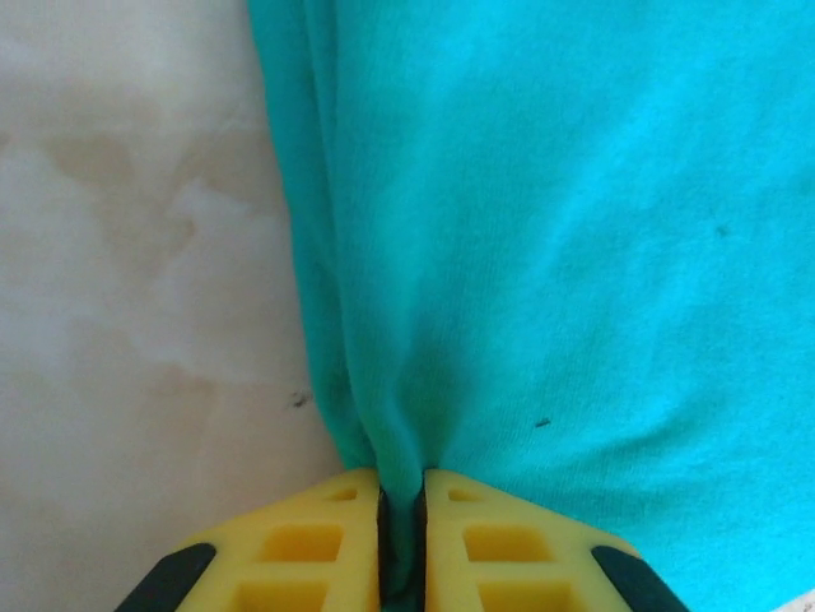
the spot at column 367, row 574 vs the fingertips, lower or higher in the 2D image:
lower
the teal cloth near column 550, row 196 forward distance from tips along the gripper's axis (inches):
0.7
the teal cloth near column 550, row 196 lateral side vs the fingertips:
right
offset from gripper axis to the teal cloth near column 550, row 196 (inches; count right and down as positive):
[1.0, -2.0]
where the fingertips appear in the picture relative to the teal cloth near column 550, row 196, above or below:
below
